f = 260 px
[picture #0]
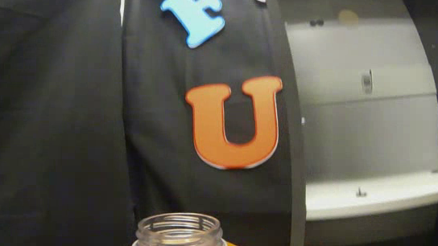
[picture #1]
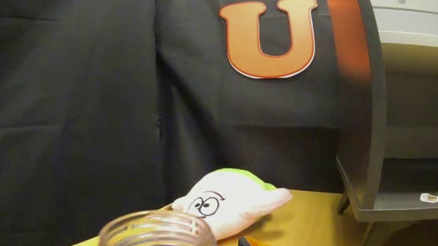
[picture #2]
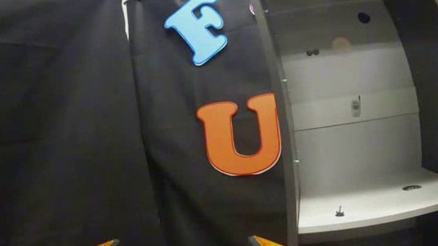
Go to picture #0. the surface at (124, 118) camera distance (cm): 90.0
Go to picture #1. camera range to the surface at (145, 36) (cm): 81.2
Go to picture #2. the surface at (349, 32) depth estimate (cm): 56.2
